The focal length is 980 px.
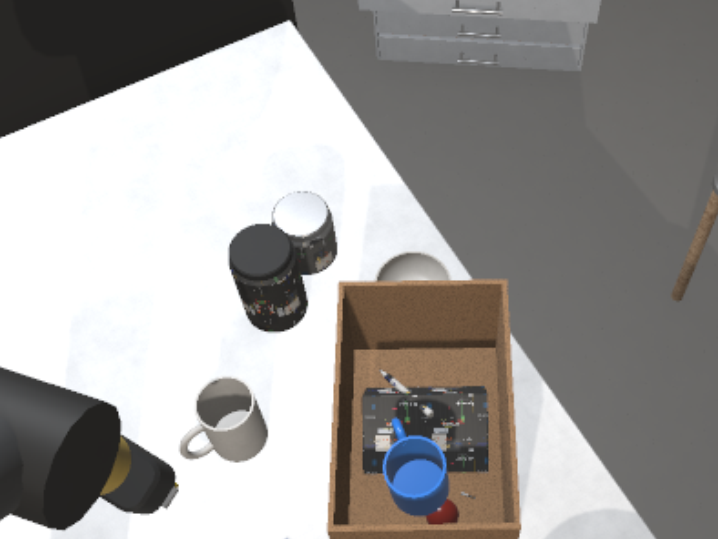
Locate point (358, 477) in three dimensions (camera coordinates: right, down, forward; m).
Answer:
(-0.001, 0.258, 1.214)

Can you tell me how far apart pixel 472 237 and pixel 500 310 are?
1.244 metres

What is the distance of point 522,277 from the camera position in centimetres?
235.3

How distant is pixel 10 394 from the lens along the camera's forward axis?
714mm

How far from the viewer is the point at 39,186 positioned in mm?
1492

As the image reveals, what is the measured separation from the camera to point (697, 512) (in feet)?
6.626

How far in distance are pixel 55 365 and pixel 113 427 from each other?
0.618 m

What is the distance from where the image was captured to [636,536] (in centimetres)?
114.9

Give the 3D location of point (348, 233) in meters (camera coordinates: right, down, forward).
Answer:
(-0.013, -0.051, 1.408)

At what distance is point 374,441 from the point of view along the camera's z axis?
1.155m

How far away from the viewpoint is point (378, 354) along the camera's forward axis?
4.269ft

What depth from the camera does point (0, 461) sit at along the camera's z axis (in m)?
0.671

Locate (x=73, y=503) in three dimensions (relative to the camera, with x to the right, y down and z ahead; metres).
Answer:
(-0.205, 0.170, 0.728)

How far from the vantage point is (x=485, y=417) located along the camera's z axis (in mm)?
1144
